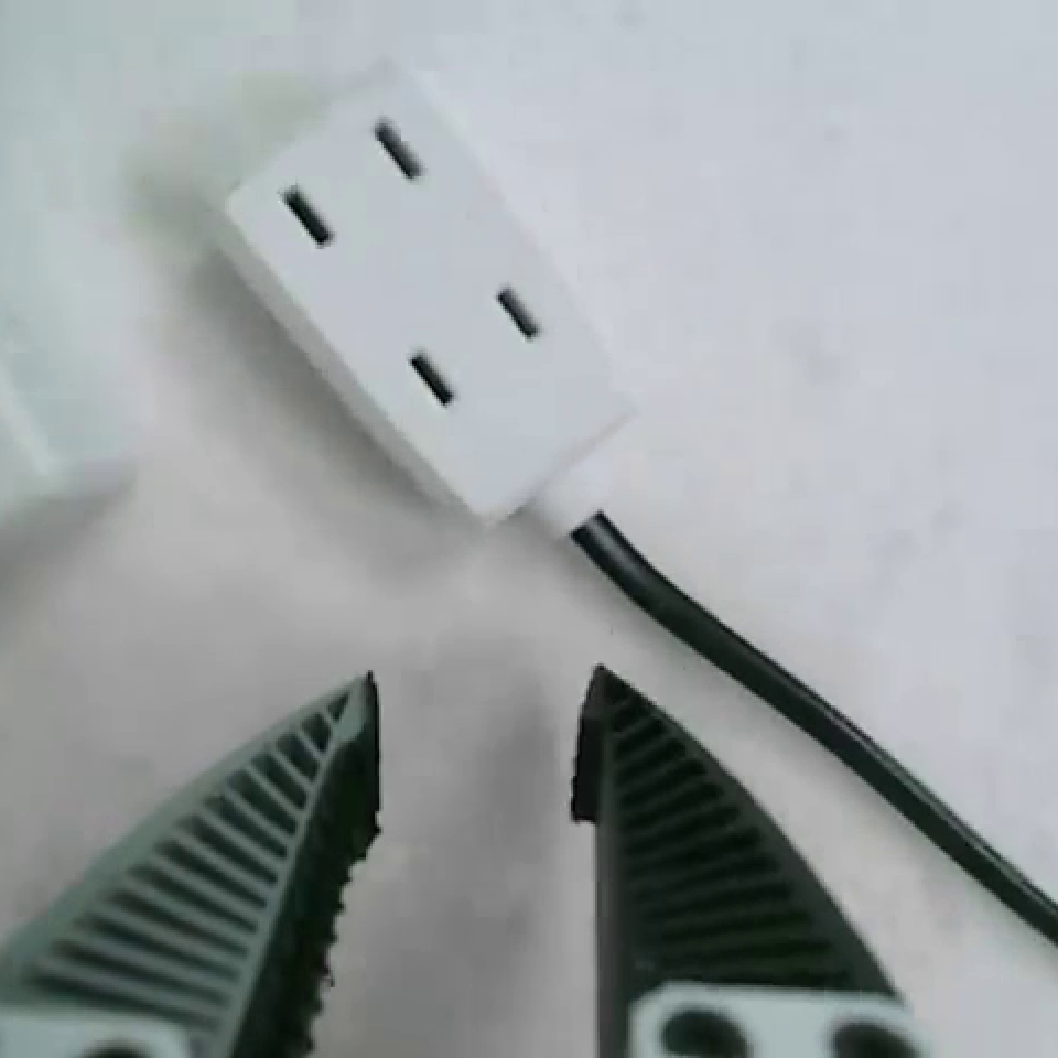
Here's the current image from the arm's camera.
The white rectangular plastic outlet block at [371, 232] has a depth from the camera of 0.112 m.
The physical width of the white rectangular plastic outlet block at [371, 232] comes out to 0.028 m.
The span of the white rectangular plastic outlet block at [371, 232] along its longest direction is 0.048 m.
